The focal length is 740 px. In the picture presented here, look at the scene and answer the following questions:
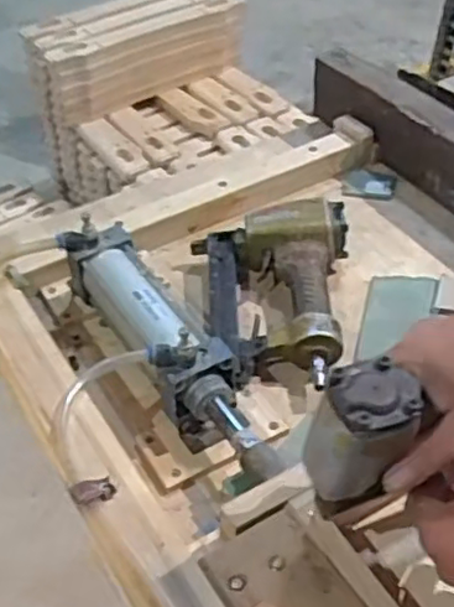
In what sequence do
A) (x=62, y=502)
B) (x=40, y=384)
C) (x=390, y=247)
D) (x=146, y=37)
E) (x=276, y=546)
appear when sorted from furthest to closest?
1. (x=146, y=37)
2. (x=390, y=247)
3. (x=40, y=384)
4. (x=276, y=546)
5. (x=62, y=502)

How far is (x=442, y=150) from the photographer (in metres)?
0.85

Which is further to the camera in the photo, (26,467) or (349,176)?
(349,176)

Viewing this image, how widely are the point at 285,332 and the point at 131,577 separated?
0.30 metres

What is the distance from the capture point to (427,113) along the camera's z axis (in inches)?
33.84

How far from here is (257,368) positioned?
0.70 metres

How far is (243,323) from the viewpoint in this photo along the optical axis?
2.532ft

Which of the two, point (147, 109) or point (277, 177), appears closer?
point (277, 177)

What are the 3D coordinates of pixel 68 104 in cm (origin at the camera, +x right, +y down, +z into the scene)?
(-34.5, -42.6, 167.2)

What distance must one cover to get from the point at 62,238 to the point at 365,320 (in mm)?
309

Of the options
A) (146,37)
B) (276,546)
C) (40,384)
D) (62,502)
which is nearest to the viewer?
(62,502)

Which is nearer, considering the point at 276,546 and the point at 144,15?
the point at 276,546

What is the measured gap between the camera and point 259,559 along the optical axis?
0.49 meters

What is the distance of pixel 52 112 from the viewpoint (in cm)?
169.3

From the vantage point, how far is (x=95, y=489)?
0.50 m

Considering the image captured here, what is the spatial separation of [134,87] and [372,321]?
1184mm

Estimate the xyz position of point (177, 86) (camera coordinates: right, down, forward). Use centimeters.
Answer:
(-11.7, -49.8, 180.5)

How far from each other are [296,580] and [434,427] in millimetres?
140

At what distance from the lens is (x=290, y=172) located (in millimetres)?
888

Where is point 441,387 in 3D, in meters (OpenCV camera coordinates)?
(0.122, 0.048, 0.423)

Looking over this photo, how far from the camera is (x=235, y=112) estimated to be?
1.75 metres

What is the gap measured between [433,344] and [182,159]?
1.24 m

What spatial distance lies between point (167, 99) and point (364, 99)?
3.137ft
